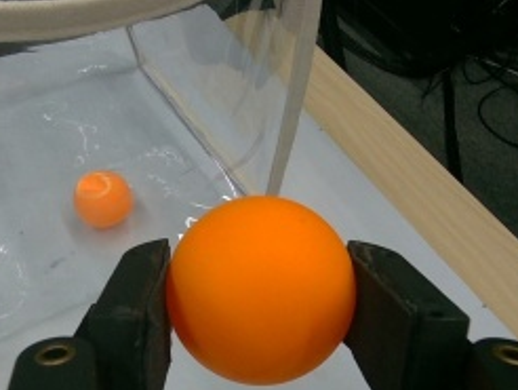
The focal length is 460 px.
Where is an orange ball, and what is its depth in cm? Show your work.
Position in the image: (102, 199)
Endpoints: (74, 200), (131, 200)
Size in pixels = 131 - 74 = 57 px
Real size ≈ 3.8 cm
Distance from the camera = focal length * real size / size in pixels = 460 * 3.8 / 57 = 30.7 cm
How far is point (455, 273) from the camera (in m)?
0.373
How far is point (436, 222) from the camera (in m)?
0.399
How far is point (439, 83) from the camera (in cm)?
150.1
